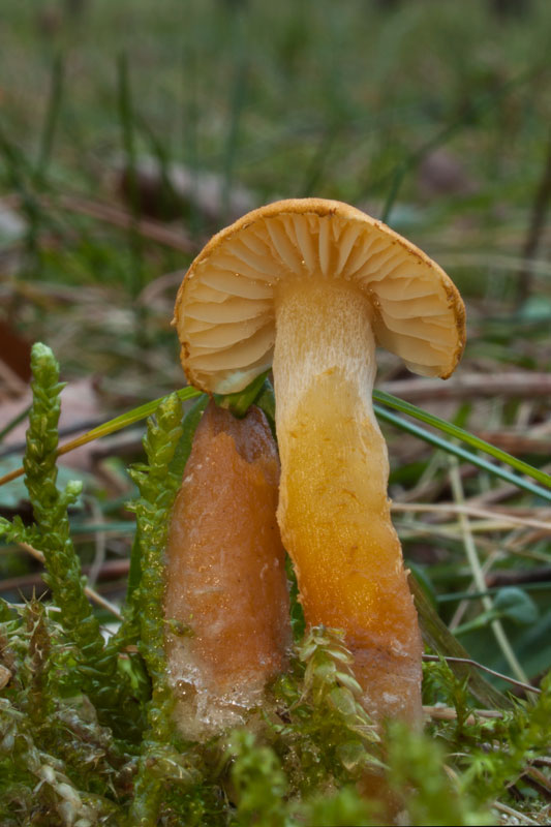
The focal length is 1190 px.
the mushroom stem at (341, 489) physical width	1 centimeter
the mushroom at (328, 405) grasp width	2 centimeters
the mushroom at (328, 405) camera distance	10 centimeters
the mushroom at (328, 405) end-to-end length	4 centimeters
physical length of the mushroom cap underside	2 centimeters
